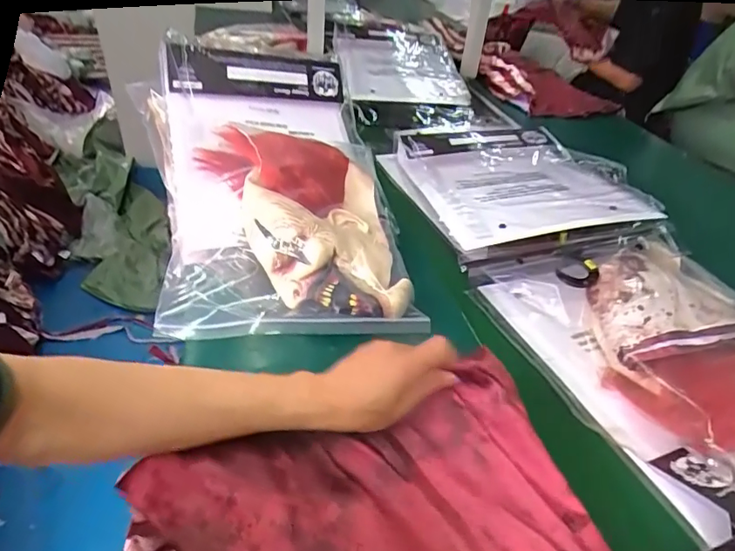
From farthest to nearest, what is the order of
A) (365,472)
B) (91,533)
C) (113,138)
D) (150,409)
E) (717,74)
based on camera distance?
1. (113,138)
2. (717,74)
3. (91,533)
4. (365,472)
5. (150,409)

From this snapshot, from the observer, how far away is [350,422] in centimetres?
45.8

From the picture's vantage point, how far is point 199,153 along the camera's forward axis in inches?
29.71

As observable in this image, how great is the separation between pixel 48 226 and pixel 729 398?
1.886 m

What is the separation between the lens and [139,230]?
1.979 metres

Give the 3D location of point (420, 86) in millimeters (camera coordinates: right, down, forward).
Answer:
(126, -445, 1234)

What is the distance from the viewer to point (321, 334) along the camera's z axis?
0.598 metres

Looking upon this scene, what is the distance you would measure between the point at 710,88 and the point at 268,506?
1510 millimetres

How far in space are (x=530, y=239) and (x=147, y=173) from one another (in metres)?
1.857

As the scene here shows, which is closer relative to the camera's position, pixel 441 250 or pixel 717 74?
pixel 441 250

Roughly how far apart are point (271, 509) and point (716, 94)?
149.9 centimetres

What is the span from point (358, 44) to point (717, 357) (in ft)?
3.691

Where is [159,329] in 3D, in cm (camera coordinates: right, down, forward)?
(-22.3, 5.7, 56.1)

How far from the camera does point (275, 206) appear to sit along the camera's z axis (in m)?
0.687

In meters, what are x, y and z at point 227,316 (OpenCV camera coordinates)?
(-0.159, 0.047, 0.594)

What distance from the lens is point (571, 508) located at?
16.95 inches

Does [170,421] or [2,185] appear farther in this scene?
[2,185]

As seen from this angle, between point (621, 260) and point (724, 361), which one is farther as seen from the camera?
point (621, 260)

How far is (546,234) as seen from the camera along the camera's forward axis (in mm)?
715

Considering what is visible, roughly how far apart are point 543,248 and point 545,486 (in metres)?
0.350

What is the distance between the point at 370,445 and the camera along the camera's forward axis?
19.10 inches

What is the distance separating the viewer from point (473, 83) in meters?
1.427

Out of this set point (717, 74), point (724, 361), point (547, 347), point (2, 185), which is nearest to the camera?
point (724, 361)
